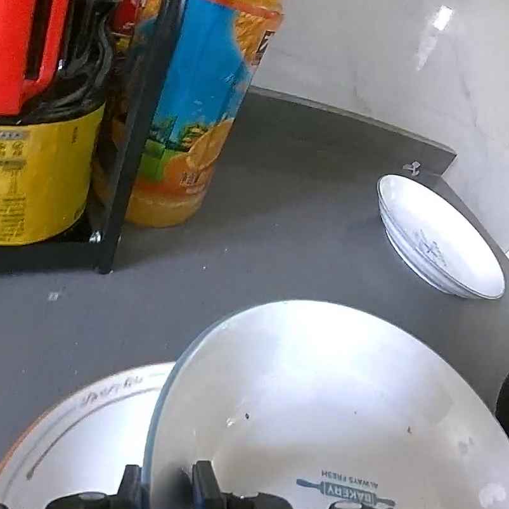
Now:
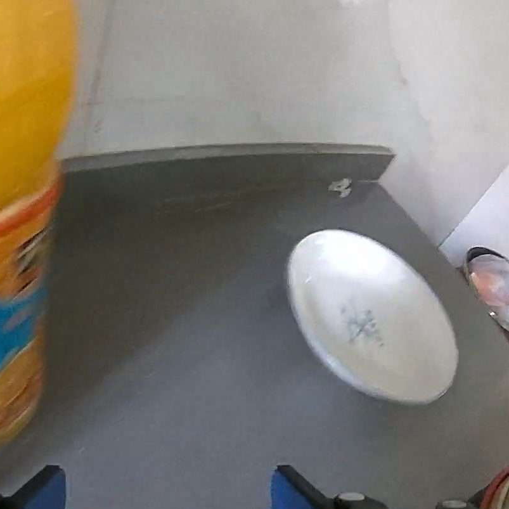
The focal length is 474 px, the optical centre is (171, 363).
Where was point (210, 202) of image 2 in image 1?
[316, 147]
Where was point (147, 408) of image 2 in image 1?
[276, 239]
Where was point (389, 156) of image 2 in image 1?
[452, 155]
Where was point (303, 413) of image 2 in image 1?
[389, 283]
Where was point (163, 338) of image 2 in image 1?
[286, 206]
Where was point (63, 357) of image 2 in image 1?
[213, 194]
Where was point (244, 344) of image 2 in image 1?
[345, 229]
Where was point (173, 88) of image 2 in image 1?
[304, 49]
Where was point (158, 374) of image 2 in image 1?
[284, 224]
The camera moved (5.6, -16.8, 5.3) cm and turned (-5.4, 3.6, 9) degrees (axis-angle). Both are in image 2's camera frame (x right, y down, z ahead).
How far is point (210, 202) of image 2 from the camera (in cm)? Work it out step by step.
Same point in image 1: (316, 147)
Lens distortion: too large to triangulate
Depth by eye ≈ 41.9 cm
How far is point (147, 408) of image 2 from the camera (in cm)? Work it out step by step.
Same point in image 1: (276, 239)
Lens distortion: too large to triangulate
Depth by eye ≈ 29.5 cm
